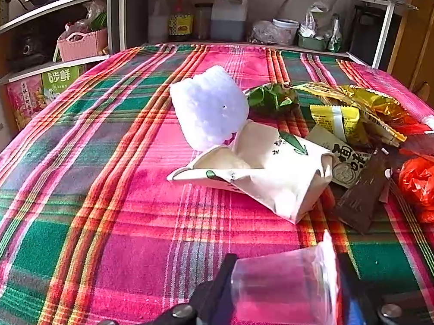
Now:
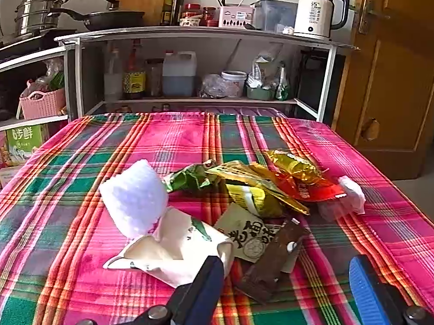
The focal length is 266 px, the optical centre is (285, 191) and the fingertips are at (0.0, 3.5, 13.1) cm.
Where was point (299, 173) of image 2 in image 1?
[381, 106]
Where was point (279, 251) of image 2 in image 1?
[375, 178]
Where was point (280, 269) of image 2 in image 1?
[377, 197]
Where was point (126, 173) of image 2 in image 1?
[202, 76]
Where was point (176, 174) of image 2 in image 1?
[252, 90]
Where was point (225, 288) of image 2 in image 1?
[316, 213]
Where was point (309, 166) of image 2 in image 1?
[393, 100]
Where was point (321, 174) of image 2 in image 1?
[405, 110]
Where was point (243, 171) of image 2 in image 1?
[334, 90]
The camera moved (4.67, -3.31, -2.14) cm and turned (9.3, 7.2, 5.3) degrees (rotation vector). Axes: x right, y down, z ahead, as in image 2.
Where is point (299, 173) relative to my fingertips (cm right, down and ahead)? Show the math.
Same point in image 1: (381, 106)
Lens distortion: too large to triangulate
Depth ≈ 30.8 cm
Right of the camera = (x - centre x) · depth / focal length = (299 - 285) · 30.8 / 266 = 1.6 cm
Down from the camera = (y - centre y) · depth / focal length = (173 - 191) · 30.8 / 266 = -2.1 cm
From the fingertips = (right, down, depth) - fingertips = (1.6, -2.1, 30.8) - (0.0, 3.5, 13.1) = (1.6, -5.6, 17.7) cm
If I closed now, would that point be between the fingertips? no
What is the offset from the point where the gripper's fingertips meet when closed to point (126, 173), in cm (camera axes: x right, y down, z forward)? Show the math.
Same point in image 1: (202, 76)
Lens distortion: too large to triangulate
Depth ≈ 19.0 cm
Right of the camera ≈ -13.0 cm
Down from the camera ≈ -1.5 cm
From the fingertips = (right, down, depth) - fingertips = (-13.0, -1.5, 19.0) - (0.0, 3.5, 13.1) = (-13.0, -5.0, 5.9) cm
If I closed now, would that point be between the fingertips? no
